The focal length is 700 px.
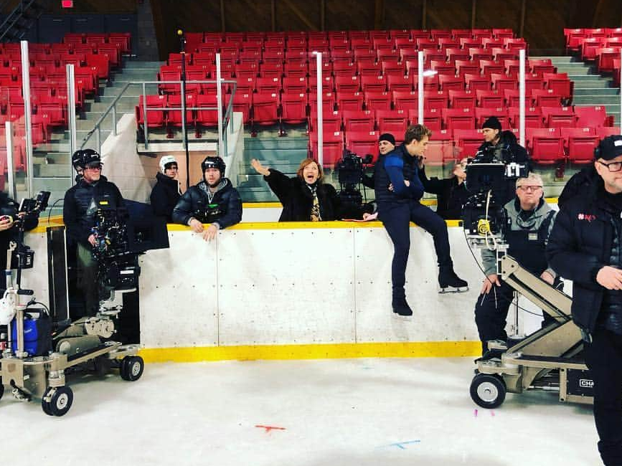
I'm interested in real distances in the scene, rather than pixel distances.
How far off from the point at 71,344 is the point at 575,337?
3.19 m

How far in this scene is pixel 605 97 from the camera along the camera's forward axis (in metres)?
7.45

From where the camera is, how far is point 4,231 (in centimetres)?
476

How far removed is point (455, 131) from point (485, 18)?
11.5m

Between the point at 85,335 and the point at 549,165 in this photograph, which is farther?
the point at 549,165

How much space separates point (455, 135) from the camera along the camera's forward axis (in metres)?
6.08

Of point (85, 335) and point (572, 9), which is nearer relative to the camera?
point (85, 335)

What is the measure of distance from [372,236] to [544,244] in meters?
1.52

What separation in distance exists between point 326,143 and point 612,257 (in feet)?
12.6

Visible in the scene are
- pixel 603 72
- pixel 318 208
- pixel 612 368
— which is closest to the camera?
pixel 612 368

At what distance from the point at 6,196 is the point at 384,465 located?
315 centimetres

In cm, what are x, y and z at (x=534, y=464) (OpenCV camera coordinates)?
(107, 110, 333)

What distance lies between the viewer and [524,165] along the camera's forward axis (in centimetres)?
432

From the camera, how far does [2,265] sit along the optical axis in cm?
475

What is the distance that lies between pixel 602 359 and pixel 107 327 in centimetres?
333

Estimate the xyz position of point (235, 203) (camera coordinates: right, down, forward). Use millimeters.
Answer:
(-586, -232, 5476)

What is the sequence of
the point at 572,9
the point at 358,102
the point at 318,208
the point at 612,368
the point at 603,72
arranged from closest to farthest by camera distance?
the point at 612,368, the point at 318,208, the point at 358,102, the point at 603,72, the point at 572,9

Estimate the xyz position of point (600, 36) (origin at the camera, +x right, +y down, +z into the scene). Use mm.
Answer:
(5990, -4080, 14357)

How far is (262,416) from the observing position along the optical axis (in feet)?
13.6

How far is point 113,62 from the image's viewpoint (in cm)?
1320

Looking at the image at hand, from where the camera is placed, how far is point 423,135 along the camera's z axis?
5.05m

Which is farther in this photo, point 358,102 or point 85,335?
point 358,102

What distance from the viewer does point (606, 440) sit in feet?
9.51
